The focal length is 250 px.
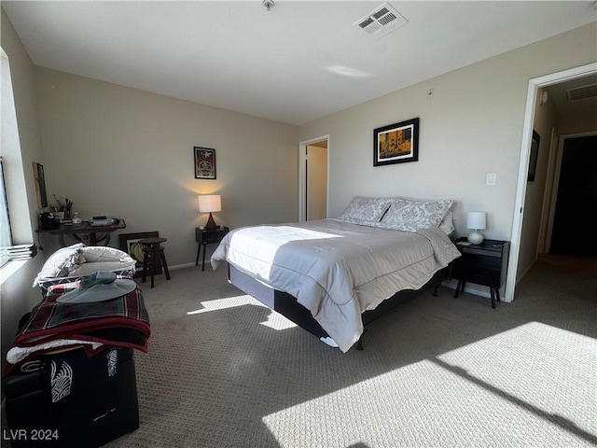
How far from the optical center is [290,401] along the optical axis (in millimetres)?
1398

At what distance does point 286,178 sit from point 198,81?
2.37 metres

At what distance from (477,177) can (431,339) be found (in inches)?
75.0

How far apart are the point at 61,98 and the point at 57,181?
0.97 meters

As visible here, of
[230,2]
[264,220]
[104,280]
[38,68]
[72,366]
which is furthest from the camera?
[264,220]

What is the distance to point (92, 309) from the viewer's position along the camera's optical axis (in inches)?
44.7

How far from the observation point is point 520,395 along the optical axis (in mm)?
1419

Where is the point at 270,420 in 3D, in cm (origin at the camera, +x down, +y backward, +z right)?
(101, -128, -14)

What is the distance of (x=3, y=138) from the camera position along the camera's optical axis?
1.94 metres

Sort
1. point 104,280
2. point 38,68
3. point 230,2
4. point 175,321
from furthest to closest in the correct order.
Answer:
1. point 38,68
2. point 175,321
3. point 230,2
4. point 104,280

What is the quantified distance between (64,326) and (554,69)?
3.95 meters

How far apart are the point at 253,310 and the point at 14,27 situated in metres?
3.23

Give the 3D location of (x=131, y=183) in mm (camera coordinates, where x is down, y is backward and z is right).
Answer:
(-561, -3453, -2301)

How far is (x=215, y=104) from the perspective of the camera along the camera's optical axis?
13.0 feet

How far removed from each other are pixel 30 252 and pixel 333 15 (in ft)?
9.89

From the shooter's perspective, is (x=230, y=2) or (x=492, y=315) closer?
(x=230, y=2)

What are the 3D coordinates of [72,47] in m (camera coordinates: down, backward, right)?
(-1.72, -2.43, -2.20)

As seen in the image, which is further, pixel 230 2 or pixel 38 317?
pixel 230 2

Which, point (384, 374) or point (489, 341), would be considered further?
point (489, 341)

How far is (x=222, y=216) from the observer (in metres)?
4.36

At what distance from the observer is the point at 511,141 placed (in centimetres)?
254

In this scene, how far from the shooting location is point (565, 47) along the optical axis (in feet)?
7.23

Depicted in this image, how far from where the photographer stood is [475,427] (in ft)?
4.03
